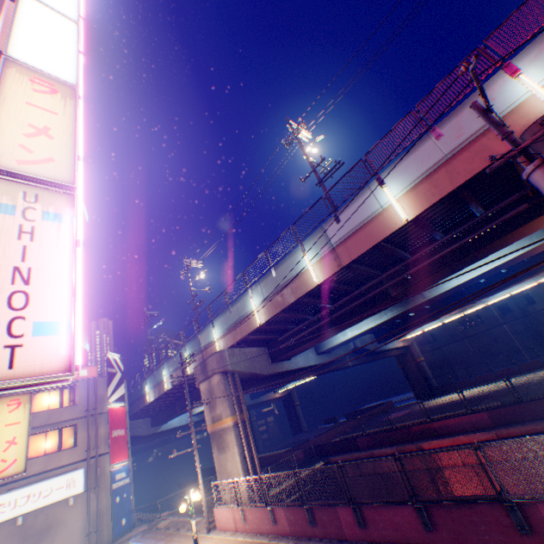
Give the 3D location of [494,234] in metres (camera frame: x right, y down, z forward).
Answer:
(9.40, -1.58, 11.66)

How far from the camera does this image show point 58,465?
64.4ft

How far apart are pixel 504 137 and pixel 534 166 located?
187 centimetres

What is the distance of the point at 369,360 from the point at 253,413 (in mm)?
41904

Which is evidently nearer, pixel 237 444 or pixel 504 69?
pixel 504 69

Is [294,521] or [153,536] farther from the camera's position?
[153,536]

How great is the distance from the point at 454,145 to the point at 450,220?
354 cm

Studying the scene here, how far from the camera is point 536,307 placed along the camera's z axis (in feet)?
126

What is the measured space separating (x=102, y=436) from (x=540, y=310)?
53.4 metres

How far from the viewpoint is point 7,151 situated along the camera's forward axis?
4.82 meters

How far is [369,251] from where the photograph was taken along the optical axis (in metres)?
13.0

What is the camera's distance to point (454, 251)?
12.7 metres

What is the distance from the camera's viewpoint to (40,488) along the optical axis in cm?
1837

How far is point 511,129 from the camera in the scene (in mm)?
8831

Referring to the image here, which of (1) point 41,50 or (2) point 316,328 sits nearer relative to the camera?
(1) point 41,50

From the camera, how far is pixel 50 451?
66.0ft

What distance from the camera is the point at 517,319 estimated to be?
40.3 m

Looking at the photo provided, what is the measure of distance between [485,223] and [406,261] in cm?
350

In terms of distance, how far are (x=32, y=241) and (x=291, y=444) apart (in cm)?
4155

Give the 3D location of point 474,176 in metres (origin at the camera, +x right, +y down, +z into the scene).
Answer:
(7.01, -3.31, 9.54)

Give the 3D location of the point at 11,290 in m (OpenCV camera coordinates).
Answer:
(-3.60, 0.26, 3.80)

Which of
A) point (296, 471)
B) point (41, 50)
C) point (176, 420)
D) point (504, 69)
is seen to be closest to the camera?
point (41, 50)

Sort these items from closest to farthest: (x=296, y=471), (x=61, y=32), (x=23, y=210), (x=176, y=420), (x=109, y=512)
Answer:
(x=23, y=210), (x=61, y=32), (x=296, y=471), (x=109, y=512), (x=176, y=420)
